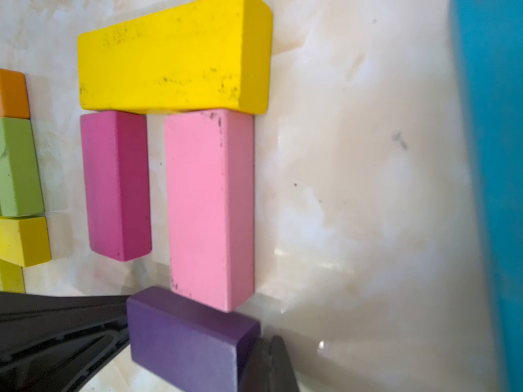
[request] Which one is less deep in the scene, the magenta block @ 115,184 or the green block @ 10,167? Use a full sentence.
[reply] In this photo, of the magenta block @ 115,184 and the green block @ 10,167, the one closer to the camera is the magenta block.
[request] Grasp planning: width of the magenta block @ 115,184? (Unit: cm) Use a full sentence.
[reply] From the image, the width of the magenta block @ 115,184 is estimated at 3.0 centimeters.
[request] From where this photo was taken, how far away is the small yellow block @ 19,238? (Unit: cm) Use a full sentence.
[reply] The small yellow block @ 19,238 appears at a camera distance of 17.8 centimeters.
